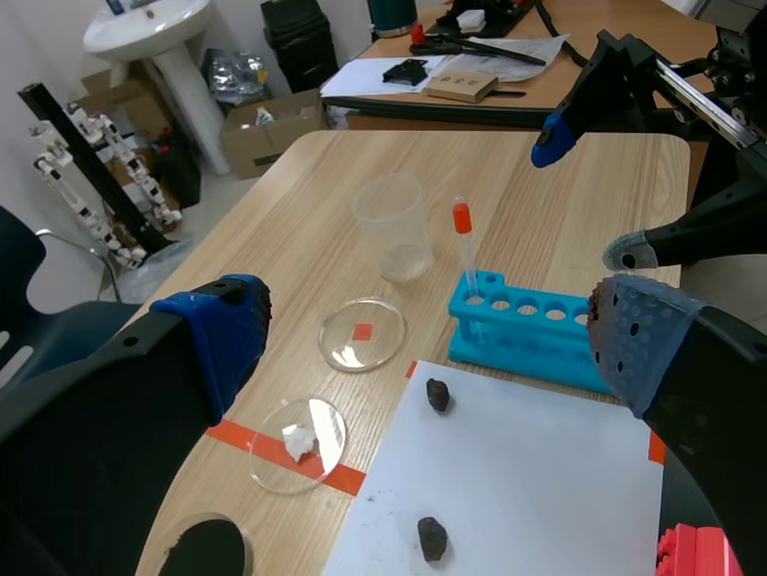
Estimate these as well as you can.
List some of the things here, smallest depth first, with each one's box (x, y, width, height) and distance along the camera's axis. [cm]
black rock: [418, 517, 30, 45]; 32.5 cm
test tube: [452, 197, 31, 144]; 34.6 cm
white paper sheet: [324, 361, 339, 215]; 35.5 cm
black rock: [427, 379, 22, 34]; 40.0 cm
blue test tube rack: [448, 270, 162, 124]; 40.1 cm
clear petri dish: [250, 397, 98, 97]; 40.9 cm
clear petri dish: [319, 298, 87, 74]; 48.8 cm
clear plastic cup: [352, 174, 82, 108]; 52.5 cm
wooden block: [424, 70, 75, 33]; 78.7 cm
white paper sheet: [437, 35, 132, 47]; 80.5 cm
white paper sheet: [321, 56, 124, 41]; 92.7 cm
dark blue chair: [0, 206, 139, 180]; 104.9 cm
white pedestal sink: [83, 0, 148, 175]; 169.4 cm
cardboard box: [78, 65, 95, 75]; 195.8 cm
black trash bin: [261, 0, 77, 92]; 203.4 cm
cardboard box: [221, 90, 106, 89]; 212.6 cm

